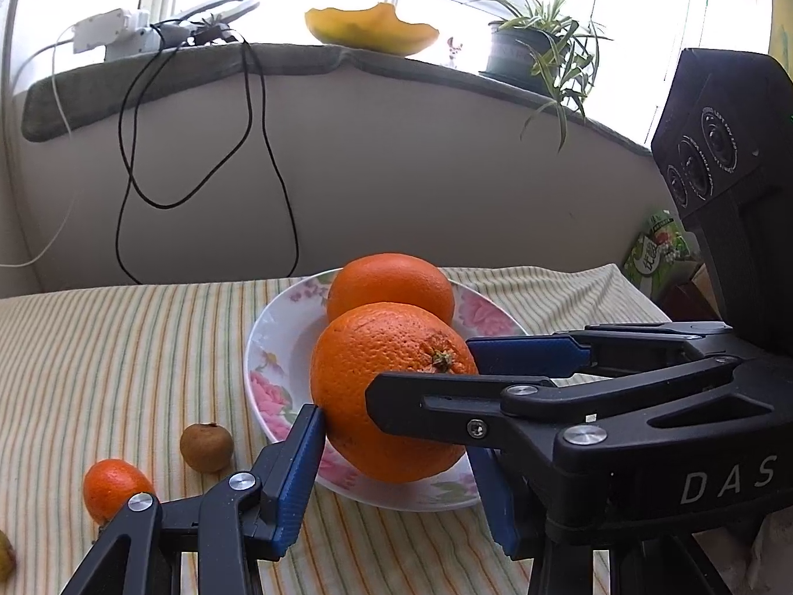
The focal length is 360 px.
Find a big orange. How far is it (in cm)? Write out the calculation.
Position in the image: (384, 277)
Edges: (331, 286), (451, 289)
Apparent size = sqrt((451 - 331)^2 + (289 - 286)^2) = 120 px
Physical size ≈ 7.0 cm
Distance = focal length * physical size / apparent size = 360 * 7.0 / 120 = 21.0 cm
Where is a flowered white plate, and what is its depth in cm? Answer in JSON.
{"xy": [284, 335], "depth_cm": 20.0}
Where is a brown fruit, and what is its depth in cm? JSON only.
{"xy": [206, 446], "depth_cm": 14.1}
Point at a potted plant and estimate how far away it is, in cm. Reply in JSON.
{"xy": [542, 52], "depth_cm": 34.4}
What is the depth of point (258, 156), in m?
0.369
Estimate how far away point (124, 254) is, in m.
0.370
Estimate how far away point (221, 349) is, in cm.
21.2
